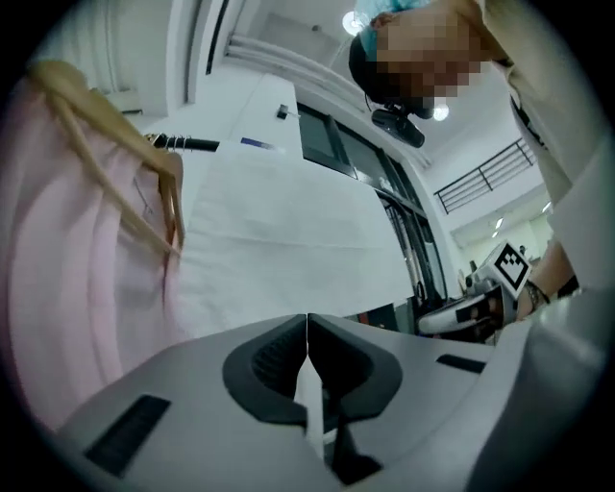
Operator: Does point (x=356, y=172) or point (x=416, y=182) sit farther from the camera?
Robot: Point (x=416, y=182)
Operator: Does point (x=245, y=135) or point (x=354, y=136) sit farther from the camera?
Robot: Point (x=354, y=136)
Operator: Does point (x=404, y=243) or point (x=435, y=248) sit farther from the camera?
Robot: Point (x=435, y=248)
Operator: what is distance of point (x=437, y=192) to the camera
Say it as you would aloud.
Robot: Three hundred sixty-three centimetres
